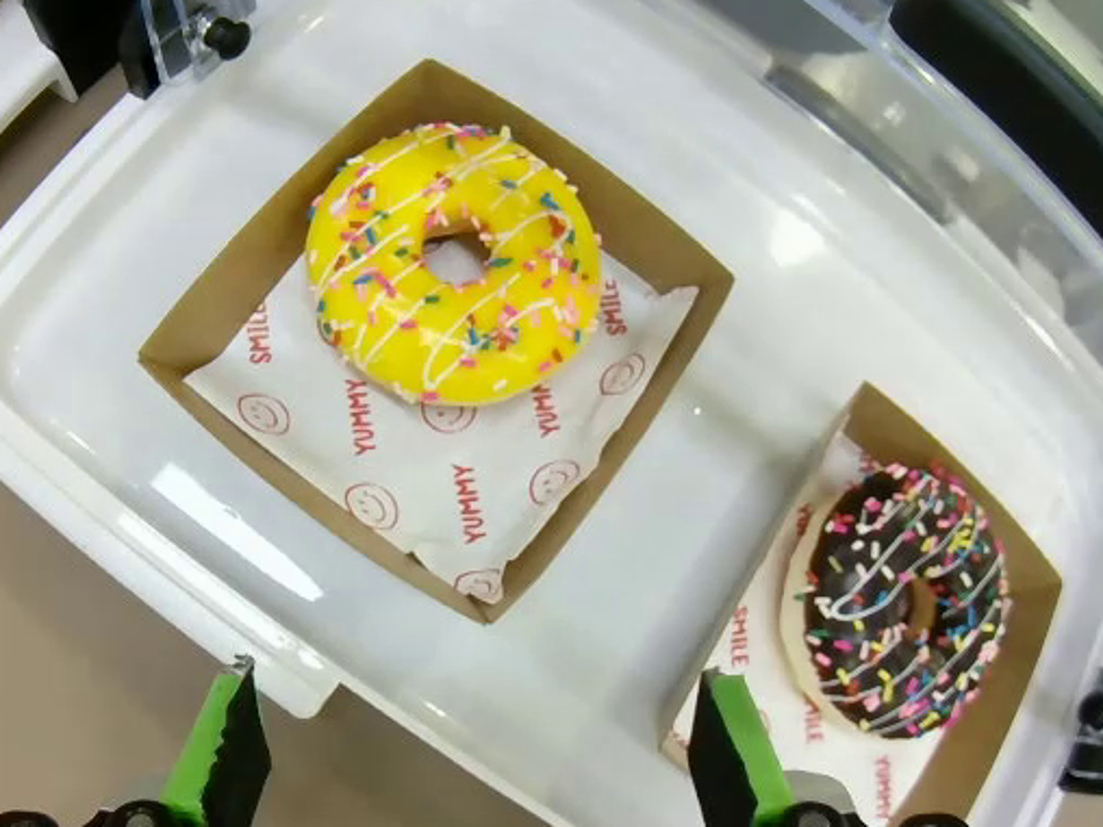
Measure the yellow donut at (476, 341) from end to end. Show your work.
Physical size ≈ 8.9 cm
Edge pixels: (314, 287), (595, 242)
Size in pixels = √((595 - 314)² + (287 - 242)²) = 285 px
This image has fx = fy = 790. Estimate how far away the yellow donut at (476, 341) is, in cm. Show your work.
Distance = focal length × physical size / size in pixels = 790 × 8.9 / 285 = 24.7 cm
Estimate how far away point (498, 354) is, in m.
0.227
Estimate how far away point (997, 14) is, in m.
0.070
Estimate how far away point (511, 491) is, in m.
0.248
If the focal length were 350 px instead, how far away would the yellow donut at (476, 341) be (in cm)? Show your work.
Distance = focal length × physical size / size in pixels = 350 × 8.9 / 285 = 10.9 cm
